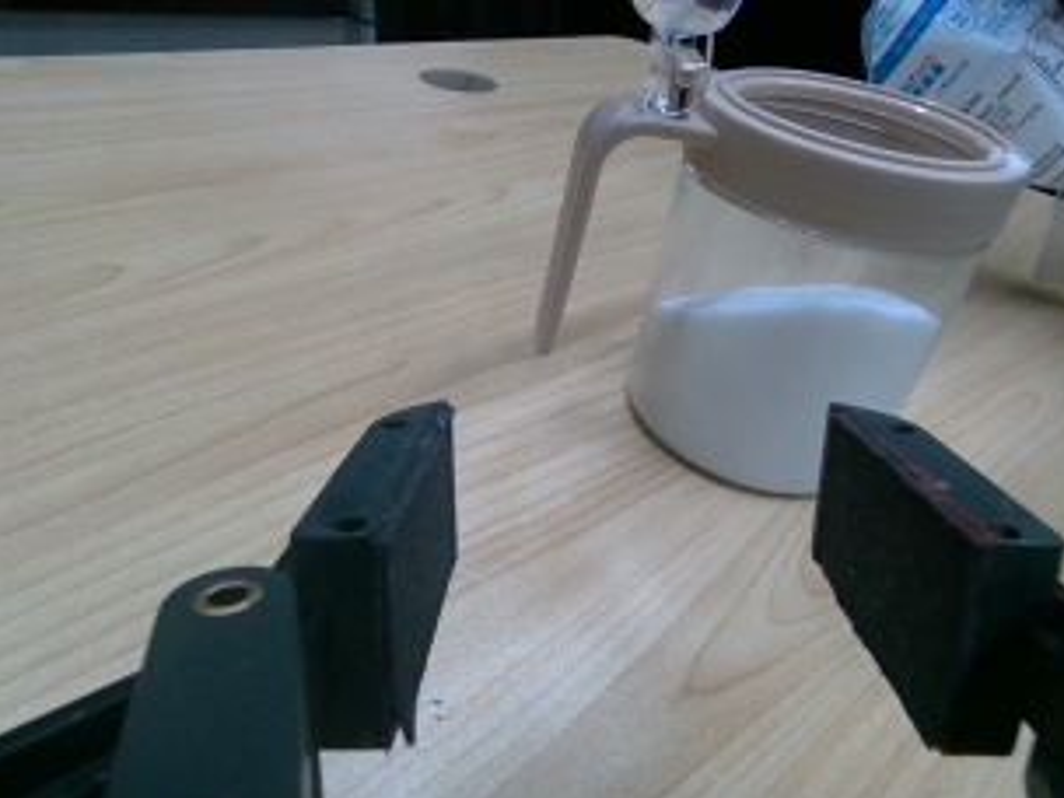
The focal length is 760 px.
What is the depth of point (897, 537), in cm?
8.2
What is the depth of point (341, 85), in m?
0.435
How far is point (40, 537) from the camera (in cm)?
16.0
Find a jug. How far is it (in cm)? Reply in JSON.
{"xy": [848, 183], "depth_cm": 15.5}
